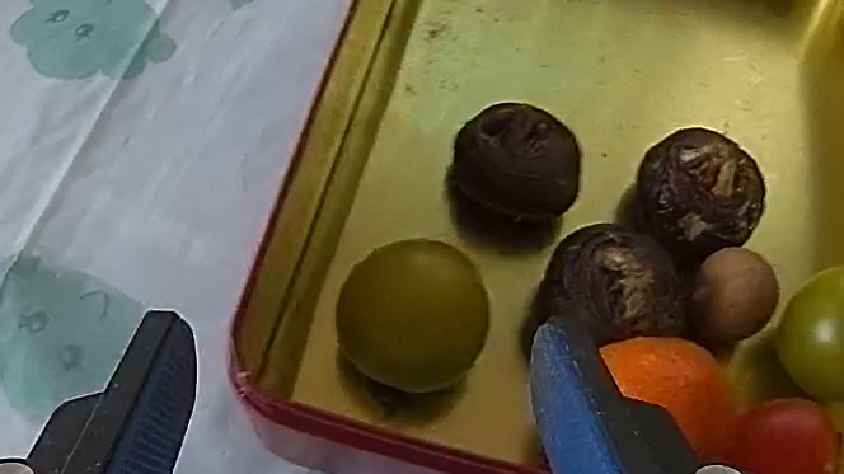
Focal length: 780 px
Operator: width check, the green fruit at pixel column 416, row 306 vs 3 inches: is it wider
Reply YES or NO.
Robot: NO.
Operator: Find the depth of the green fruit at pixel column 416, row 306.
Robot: 6.7 inches.
